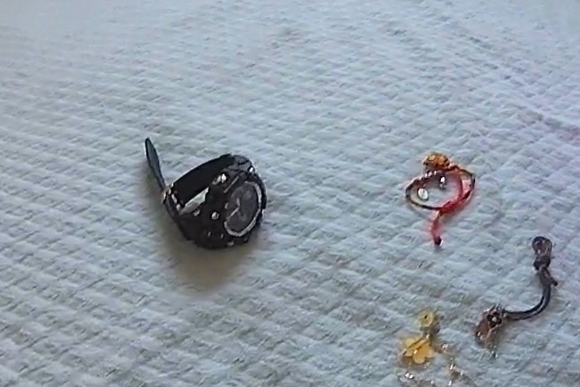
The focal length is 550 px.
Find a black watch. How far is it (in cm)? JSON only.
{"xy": [217, 203], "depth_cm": 35.7}
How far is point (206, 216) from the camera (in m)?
0.358
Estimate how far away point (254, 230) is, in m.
0.396
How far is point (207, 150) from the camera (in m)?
0.449
